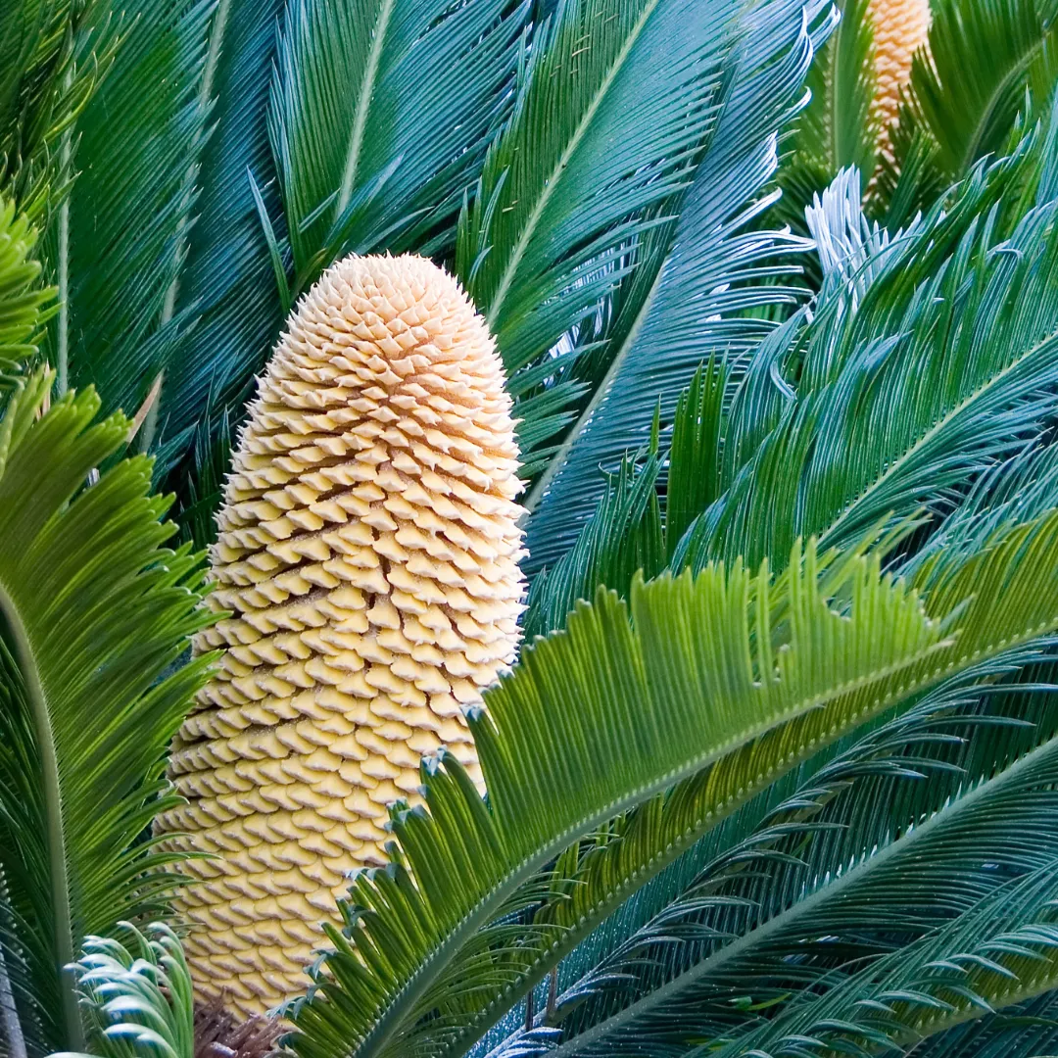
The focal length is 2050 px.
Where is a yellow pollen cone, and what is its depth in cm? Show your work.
Location: (345, 610)
Endpoints: (239, 1013), (430, 266)
Size in the image = √((430 - 239)² + (1013 - 266)²) = 771 px
True size ≈ 40.0 cm
Distance = focal length × true size / size in the image = 2050 × 40.0 / 771 = 106.4 cm
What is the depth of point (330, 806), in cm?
105.3
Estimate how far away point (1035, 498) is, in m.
1.146
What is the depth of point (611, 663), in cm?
86.2
